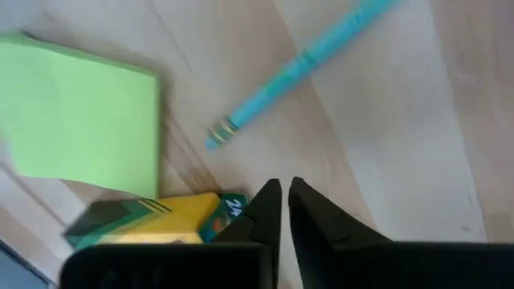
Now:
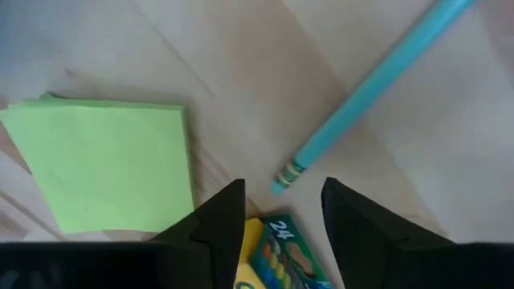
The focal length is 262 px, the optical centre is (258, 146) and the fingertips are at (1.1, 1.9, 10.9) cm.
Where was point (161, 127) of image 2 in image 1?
[132, 90]
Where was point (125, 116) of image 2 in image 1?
[98, 72]
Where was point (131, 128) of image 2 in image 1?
[102, 84]
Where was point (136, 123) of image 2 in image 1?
[108, 81]
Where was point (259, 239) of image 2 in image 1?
[212, 213]
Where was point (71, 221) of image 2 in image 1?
[29, 164]
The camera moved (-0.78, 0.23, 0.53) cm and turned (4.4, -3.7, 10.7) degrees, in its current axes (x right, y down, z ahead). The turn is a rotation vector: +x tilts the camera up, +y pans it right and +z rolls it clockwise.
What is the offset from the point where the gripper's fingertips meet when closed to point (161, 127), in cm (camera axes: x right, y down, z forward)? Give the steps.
Match in image 1: (132, 90)
Lens distortion: small
With the camera's turn undone = (132, 90) rotated by (-4.4, 3.7, -10.7) degrees = (147, 134)
Shift in x = 147 − 161 = -14 px
Pixels from centre = 147 − 258 = -111 px
Depth = (focal length × move right − pixels from centre × move ahead) / shift = (262 × (-0.78) − (-111) × 0.53) / (-14) = (-204.36 − (-58.83)) / (-14) = -145.53 / (-14) = 10.4 cm
Right of the camera = (x − centre x) × depth / focal length = (161 − 258) × 10.4 / 262 = -3.9 cm
Down from the camera = (y − centre y) × depth / focal length = (127 − 146) × 10.4 / 262 = -0.8 cm
Offset = (right, down, depth) − fingertips = (-3.9, -0.8, 10.4) − (1.1, 1.9, 10.9) = (-5.0, -2.7, -0.5) cm
Between the fingers? no
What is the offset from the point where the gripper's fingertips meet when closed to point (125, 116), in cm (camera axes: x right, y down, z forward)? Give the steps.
Match in image 1: (98, 72)
Lens distortion: small
With the camera's turn undone = (98, 72) rotated by (-4.4, 3.7, -10.7) degrees = (114, 123)
Shift in x = 114 − 125 = -11 px
Pixels from centre = 114 − 258 = -144 px
Depth = (focal length × move right − pixels from centre × move ahead) / shift = (262 × (-0.78) − (-144) × 0.53) / (-11) = (-204.36 − (-76.32)) / (-11) = -128.04 / (-11) = 11.6 cm
Right of the camera = (x − centre x) × depth / focal length = (125 − 258) × 11.6 / 262 = -5.9 cm
Down from the camera = (y − centre y) × depth / focal length = (116 − 146) × 11.6 / 262 = -1.3 cm
Offset = (right, down, depth) − fingertips = (-5.9, -1.3, 11.6) − (1.1, 1.9, 10.9) = (-7.0, -3.2, 0.7) cm
Between the fingers? no
